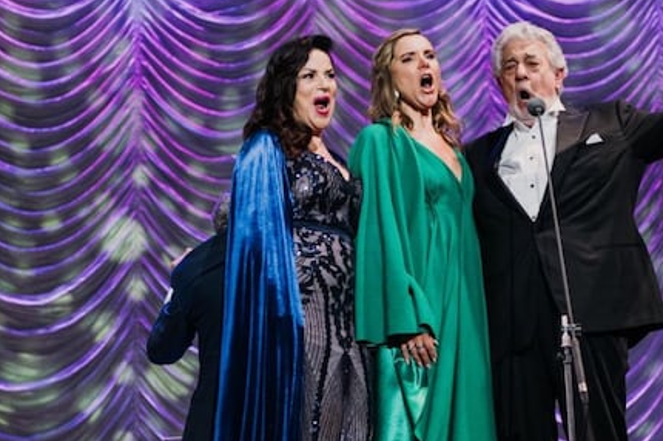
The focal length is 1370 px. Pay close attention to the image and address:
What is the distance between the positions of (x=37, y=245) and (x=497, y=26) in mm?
3776

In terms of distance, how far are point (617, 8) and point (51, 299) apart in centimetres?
470

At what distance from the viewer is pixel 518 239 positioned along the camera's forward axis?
14.7 ft

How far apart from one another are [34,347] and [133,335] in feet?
2.35

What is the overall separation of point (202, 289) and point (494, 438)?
56.6 inches

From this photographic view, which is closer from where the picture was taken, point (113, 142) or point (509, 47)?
point (509, 47)

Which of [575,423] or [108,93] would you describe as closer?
[575,423]

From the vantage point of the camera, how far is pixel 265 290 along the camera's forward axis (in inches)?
164

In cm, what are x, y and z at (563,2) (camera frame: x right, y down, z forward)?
(173, -162, 1026)

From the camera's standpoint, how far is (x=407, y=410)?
4.24 meters

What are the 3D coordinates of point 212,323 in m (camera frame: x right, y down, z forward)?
(-0.46, 0.39, 5.22)

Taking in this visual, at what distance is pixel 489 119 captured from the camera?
33.6ft

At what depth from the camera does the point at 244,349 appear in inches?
165

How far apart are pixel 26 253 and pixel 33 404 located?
1112 mm

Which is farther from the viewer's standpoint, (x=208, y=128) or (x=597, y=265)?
(x=208, y=128)

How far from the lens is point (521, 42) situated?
4719 mm

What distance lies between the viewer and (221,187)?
10.0 meters

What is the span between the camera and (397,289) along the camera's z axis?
419 cm

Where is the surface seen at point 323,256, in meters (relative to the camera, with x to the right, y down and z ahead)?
(-0.03, 0.11, 4.30)

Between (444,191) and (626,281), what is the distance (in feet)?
2.13

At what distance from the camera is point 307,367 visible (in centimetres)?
418
